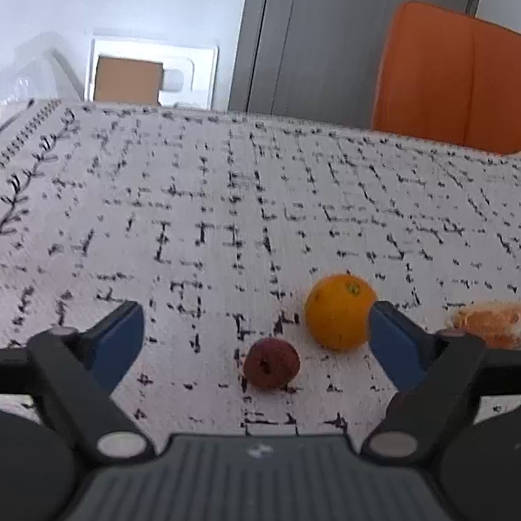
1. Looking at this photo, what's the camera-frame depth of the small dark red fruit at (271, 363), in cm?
19.2 cm
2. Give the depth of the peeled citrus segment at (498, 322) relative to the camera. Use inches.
9.2 in
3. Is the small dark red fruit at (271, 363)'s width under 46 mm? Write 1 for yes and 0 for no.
1
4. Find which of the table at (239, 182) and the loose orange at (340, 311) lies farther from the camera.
The table
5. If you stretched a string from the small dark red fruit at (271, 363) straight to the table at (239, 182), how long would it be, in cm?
18.2 cm
